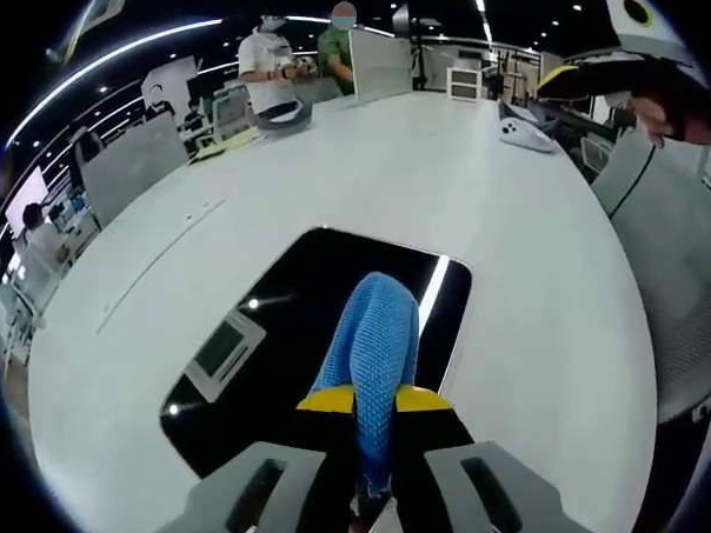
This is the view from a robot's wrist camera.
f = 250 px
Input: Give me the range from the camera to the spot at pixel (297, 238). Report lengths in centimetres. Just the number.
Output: 24.5
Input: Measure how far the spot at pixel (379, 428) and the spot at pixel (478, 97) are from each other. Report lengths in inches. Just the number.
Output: 56.3
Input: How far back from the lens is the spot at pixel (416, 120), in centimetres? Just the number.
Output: 58.9
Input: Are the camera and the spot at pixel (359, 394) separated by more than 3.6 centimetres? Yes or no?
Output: Yes
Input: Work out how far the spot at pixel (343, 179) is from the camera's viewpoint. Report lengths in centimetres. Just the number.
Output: 33.1
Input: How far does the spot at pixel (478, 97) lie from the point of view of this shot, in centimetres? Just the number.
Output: 95.1
